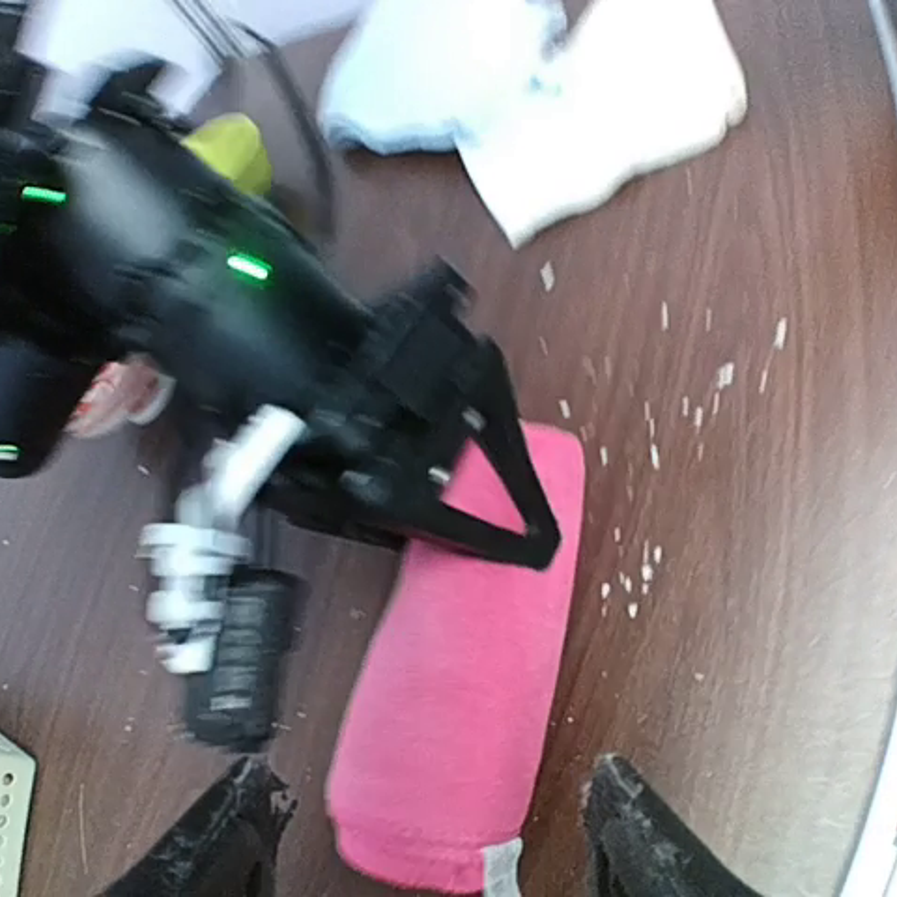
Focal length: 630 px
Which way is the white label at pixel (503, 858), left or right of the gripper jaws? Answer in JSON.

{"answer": "right"}

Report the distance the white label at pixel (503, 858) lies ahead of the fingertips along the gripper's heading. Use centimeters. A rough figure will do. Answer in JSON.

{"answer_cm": 4}

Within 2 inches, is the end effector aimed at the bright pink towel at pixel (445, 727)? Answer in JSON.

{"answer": false}

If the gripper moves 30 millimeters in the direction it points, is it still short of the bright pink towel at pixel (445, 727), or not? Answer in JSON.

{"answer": true}

